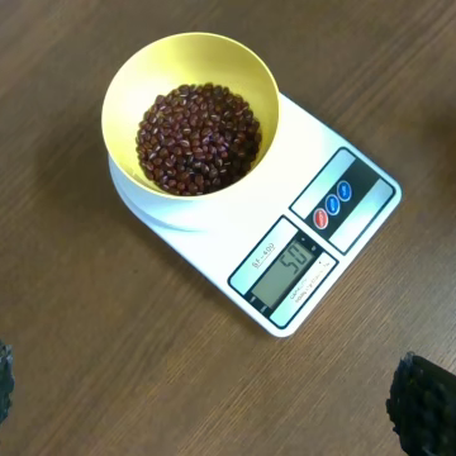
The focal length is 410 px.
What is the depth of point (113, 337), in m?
0.326
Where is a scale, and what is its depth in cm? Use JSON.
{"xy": [310, 259], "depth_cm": 31.0}
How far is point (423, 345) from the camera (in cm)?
30.6
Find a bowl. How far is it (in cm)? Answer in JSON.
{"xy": [190, 117], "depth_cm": 31.2}
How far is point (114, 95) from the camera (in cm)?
28.3
